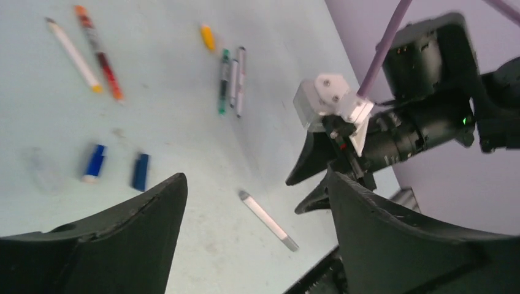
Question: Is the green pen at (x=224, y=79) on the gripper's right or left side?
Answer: Hmm, left.

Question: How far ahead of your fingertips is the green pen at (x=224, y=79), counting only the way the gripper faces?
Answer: Close to 25.4 cm.

